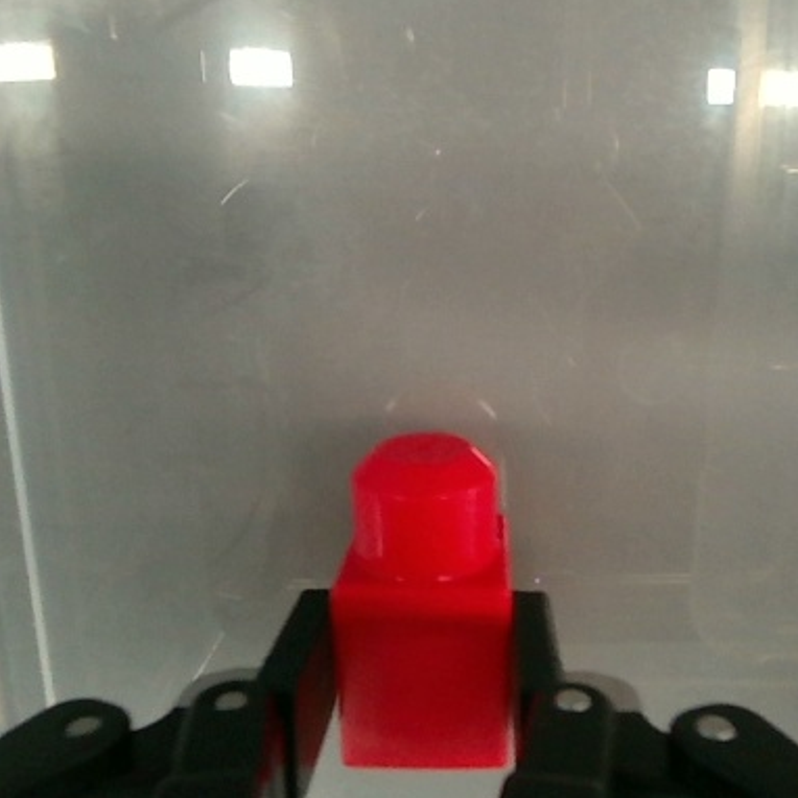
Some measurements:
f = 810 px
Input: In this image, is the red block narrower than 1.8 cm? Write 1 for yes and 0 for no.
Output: 0
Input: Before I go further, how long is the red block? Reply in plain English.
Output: Judging from the image, the red block is about 5.9 cm long.
